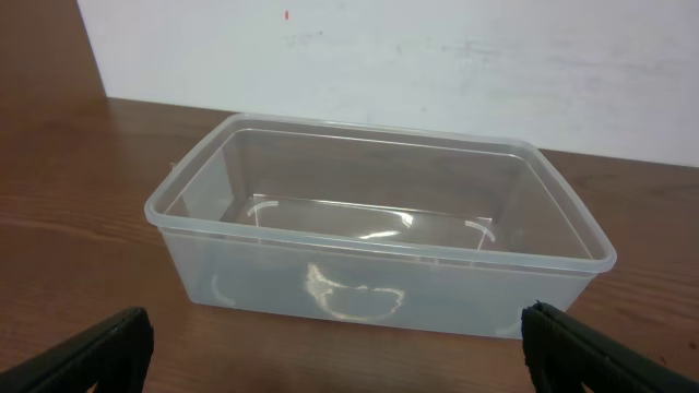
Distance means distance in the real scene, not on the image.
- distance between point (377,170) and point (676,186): 46.4cm
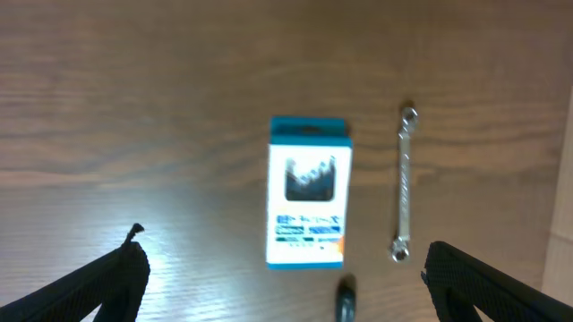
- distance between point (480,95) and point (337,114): 15.9cm
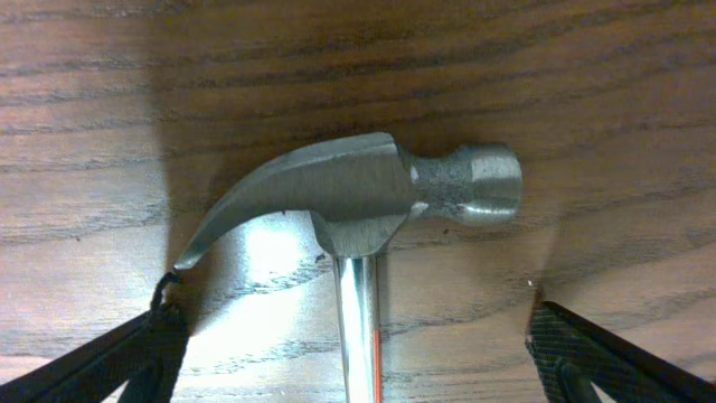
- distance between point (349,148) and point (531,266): 5.7cm
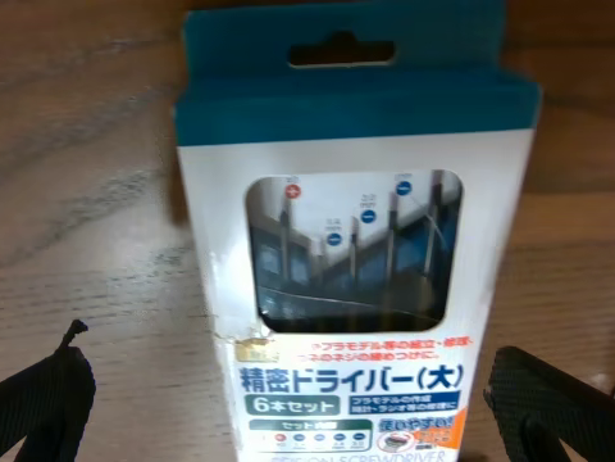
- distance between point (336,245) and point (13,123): 9.0cm
